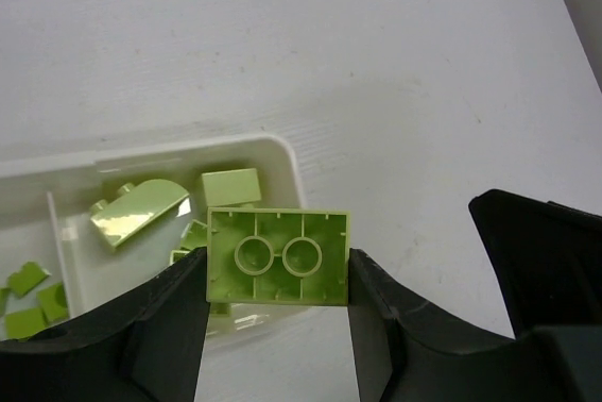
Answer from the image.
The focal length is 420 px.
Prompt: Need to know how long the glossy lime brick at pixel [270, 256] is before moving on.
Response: 4.7 cm

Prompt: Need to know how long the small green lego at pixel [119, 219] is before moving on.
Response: 4.3 cm

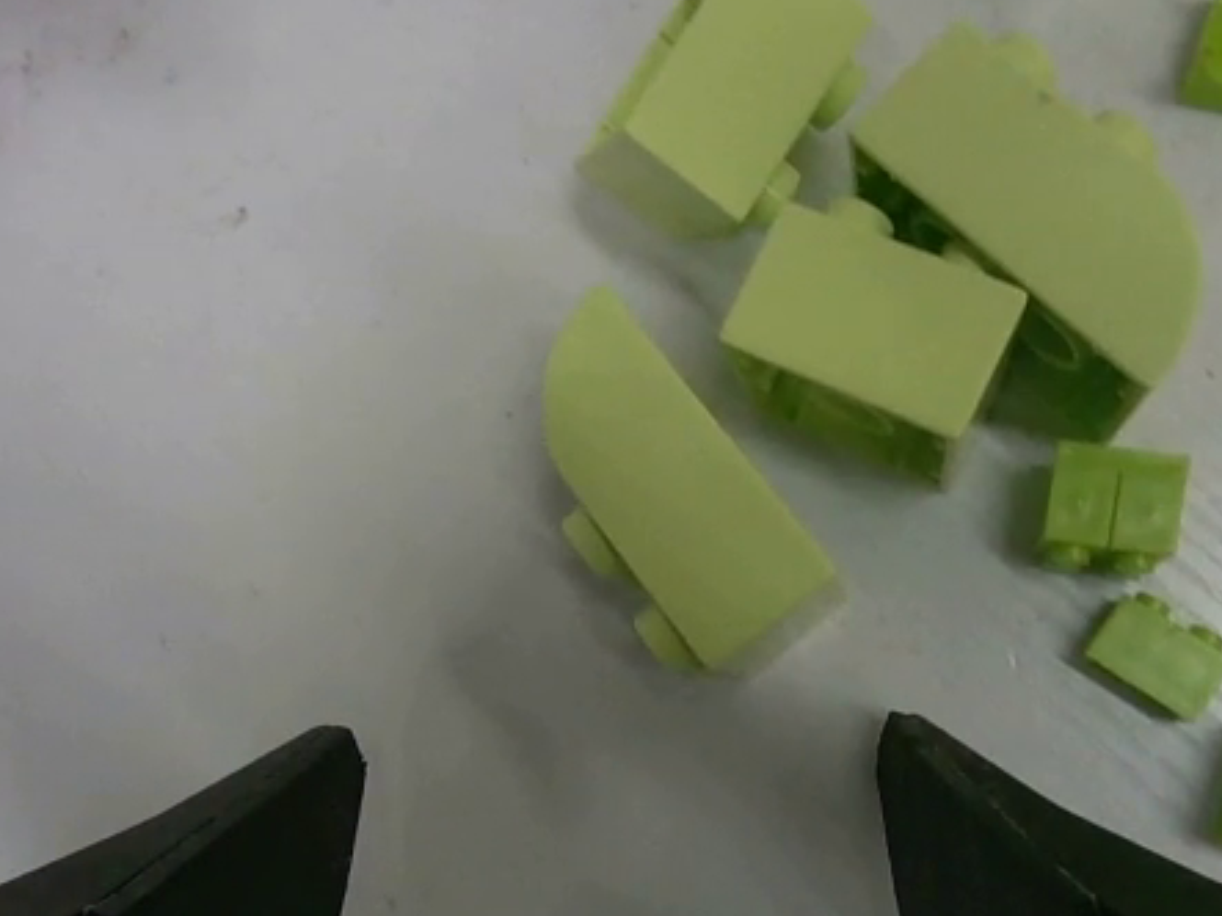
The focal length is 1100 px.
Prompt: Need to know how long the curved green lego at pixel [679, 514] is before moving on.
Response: 4.4 cm

